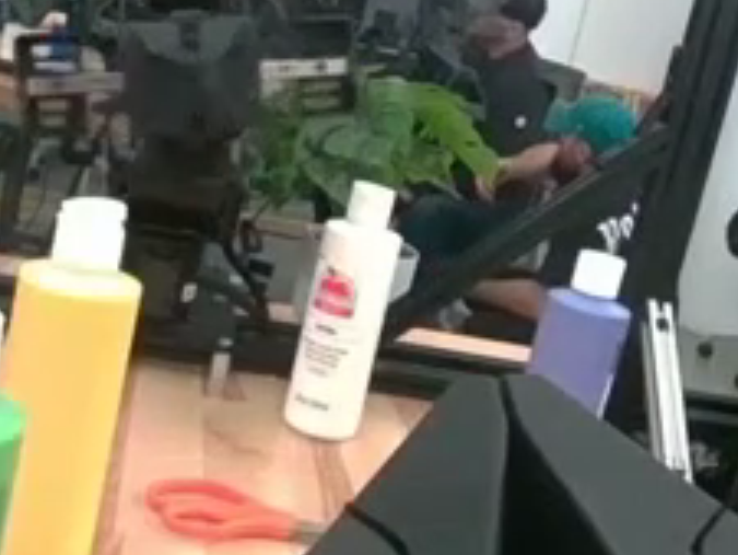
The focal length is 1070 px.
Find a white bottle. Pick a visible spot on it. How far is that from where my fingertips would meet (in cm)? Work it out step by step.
Where the fingertips would meet: pixel (512, 429), depth: about 11.0 cm
White bottle: pixel (359, 247), depth: about 65.4 cm
Forward = object depth - fingertip depth = 65.4 - 11.0 = 54.4 cm
Right of the fingertips: about -4.3 cm
Down from the fingertips: about -1.6 cm
Distance = sqrt(forward^2 + right^2 + down^2) = sqrt(54.4^2 + (-4.3)^2 + (-1.6)^2) = 54.6 cm
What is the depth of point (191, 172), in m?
0.715
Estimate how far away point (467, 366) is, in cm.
84.8
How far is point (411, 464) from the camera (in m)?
0.084
